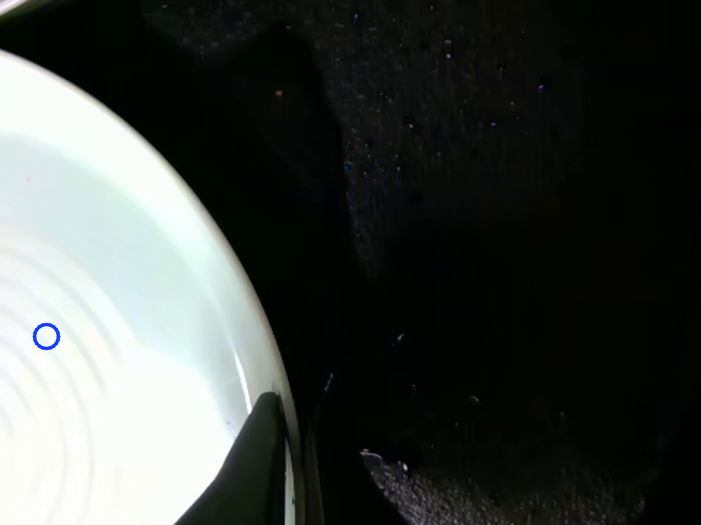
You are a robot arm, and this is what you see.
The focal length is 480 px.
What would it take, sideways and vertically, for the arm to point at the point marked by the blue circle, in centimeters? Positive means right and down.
[-5.4, -1.2]
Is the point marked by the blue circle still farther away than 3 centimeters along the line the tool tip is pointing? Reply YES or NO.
NO
